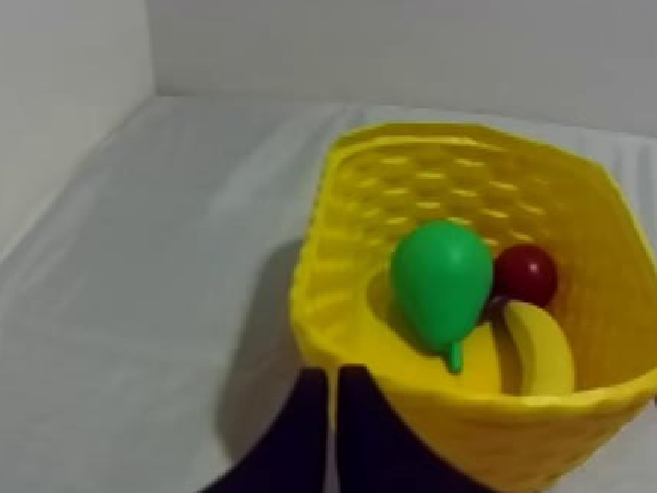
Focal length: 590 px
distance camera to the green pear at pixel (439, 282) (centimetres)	35.4
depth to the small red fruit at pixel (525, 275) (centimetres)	36.9
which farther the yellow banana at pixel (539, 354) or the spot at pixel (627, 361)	yellow banana at pixel (539, 354)
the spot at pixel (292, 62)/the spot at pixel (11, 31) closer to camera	spot at pixel (11, 31)
